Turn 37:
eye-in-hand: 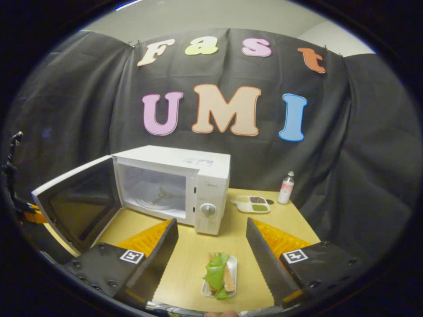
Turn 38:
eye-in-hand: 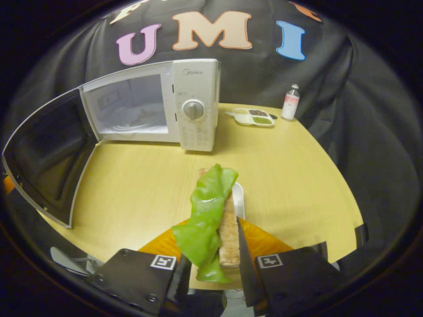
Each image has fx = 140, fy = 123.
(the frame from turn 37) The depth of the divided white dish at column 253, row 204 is 66.6 cm.
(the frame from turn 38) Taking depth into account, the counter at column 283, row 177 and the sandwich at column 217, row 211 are 28.3 cm apart.
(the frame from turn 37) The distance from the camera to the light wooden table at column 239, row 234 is 45.6 cm.
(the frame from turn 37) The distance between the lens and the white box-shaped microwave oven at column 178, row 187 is 66.4 cm.
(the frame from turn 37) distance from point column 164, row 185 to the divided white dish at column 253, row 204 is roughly 46.1 cm
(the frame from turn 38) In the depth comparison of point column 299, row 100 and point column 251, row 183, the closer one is point column 251, row 183.
